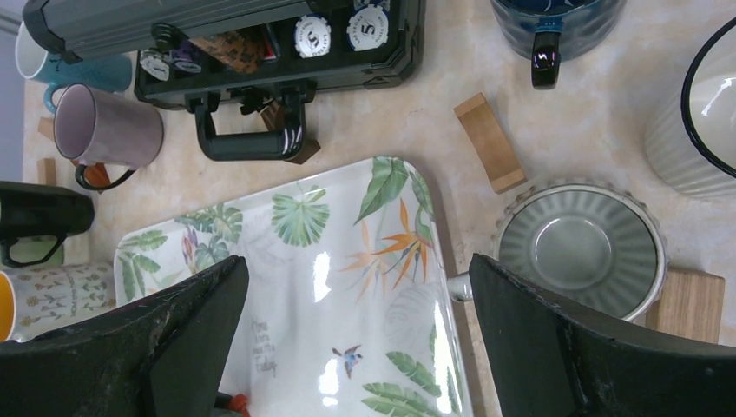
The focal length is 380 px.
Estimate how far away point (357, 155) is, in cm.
36.4
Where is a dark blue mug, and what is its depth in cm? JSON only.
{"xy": [553, 29], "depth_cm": 21.9}
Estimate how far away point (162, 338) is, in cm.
8.6
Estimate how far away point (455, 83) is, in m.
0.32
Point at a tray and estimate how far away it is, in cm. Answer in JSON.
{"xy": [345, 349], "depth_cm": 35.3}
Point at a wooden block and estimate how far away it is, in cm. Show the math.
Position in the image: (474, 112)
Edges: (468, 100), (512, 187)
Size in pixels = √((512 − 468)² + (187 − 100)²) = 97 px
True size ≈ 7.7 cm
Distance = focal length × true size / size in pixels = 380 × 7.7 / 97 = 30.2 cm
